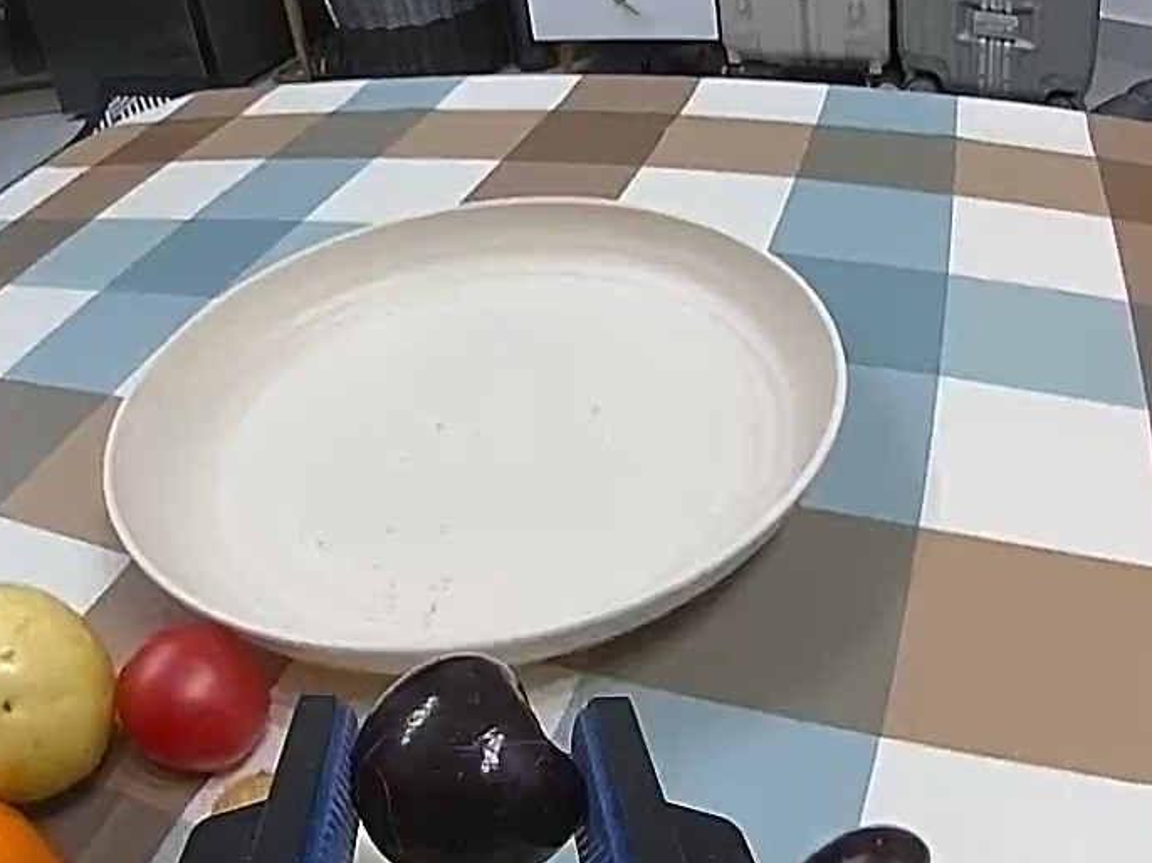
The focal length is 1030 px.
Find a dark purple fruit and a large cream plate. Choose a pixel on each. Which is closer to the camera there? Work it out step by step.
Dark purple fruit: at (462, 793), depth ≈ 11.2 cm
Large cream plate: at (481, 415), depth ≈ 31.2 cm
Compare the depths: 11.2 < 31.2
Answer: dark purple fruit
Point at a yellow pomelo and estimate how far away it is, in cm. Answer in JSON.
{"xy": [9, 692], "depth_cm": 19.8}
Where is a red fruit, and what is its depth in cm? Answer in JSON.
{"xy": [190, 697], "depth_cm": 21.7}
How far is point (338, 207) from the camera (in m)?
0.467
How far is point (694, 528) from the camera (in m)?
0.260
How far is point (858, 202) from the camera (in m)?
0.393
